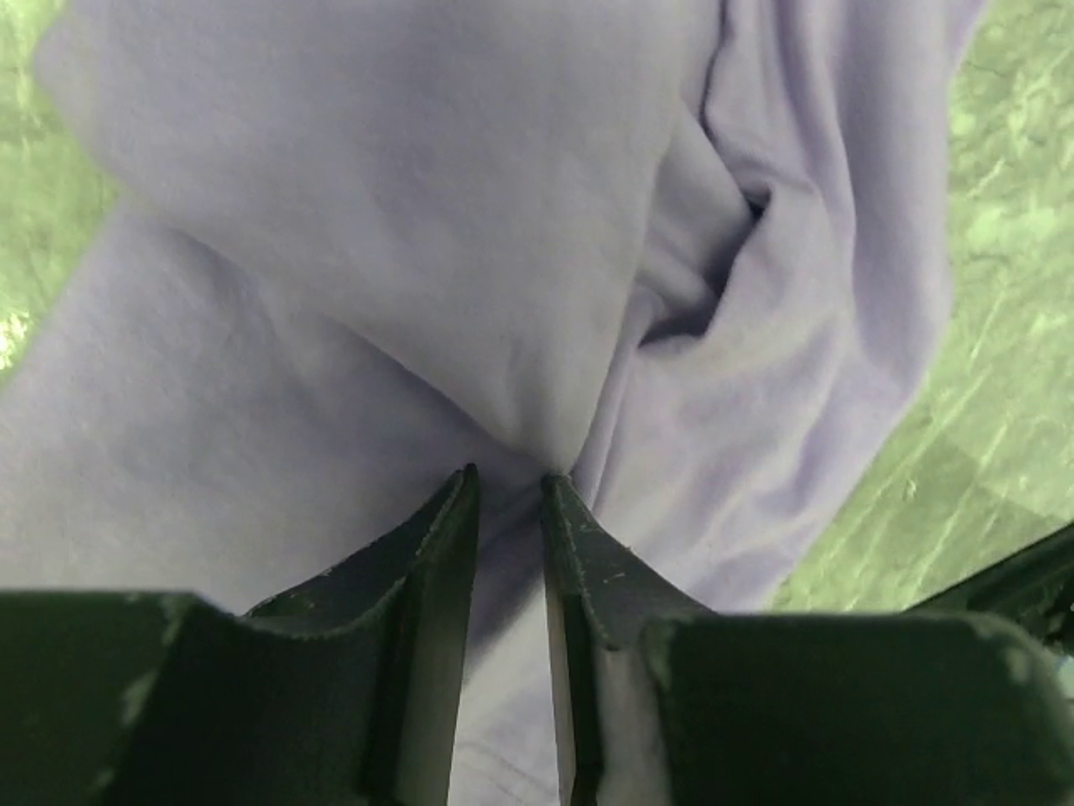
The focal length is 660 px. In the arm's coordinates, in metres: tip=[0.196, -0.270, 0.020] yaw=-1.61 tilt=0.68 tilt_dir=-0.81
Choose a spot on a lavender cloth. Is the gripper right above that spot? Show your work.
Lavender cloth: pixel (420, 239)
Spot straight below the gripper: (499, 476)
Offset right in the image ≈ -0.014 m
Offset up in the image ≈ 0.054 m
Image right, in the arm's axes = (cos(yaw), sin(yaw)) = (cos(-1.61), sin(-1.61)) = (-0.039, -0.999)
Image up, in the arm's axes = (-sin(yaw), cos(yaw)) = (0.999, -0.039)
Move = offset right × image right + offset up × image up = -0.014 × (-0.039, -0.999) + 0.054 × (0.999, -0.039) = (0.054, 0.012) m
Target = tip + move = (0.196, -0.270) + (0.054, 0.012) = (0.250, -0.258) m
Length of the move = √(0.054² + 0.012²) = 0.055 m
Lined up (within 0.02 m)? 0.055 ≥ 0.02, so no
